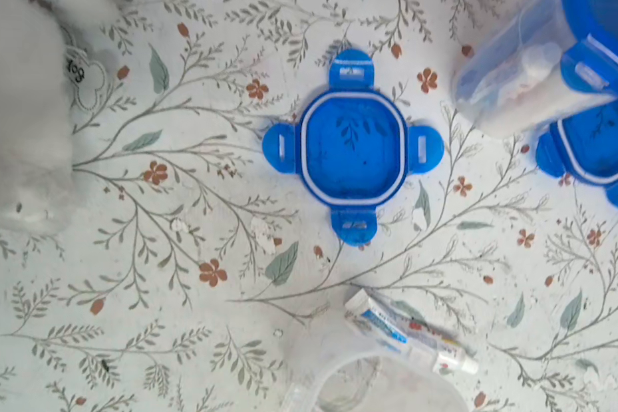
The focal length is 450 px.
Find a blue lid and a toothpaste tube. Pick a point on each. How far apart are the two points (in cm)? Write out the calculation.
Blue lid: pixel (351, 148), depth ≈ 32.1 cm
Toothpaste tube: pixel (431, 351), depth ≈ 31.3 cm
Difference in the image plane ≈ 14.5 cm
Depth difference = 32.1 - 31.3 = 0.8 cm
Total distance = √(difference in the image plane² + depth difference²) = √(14.5² + 0.8²) = 14.5 cm
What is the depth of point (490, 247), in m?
0.332
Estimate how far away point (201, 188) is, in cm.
31.2
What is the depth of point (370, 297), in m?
0.320
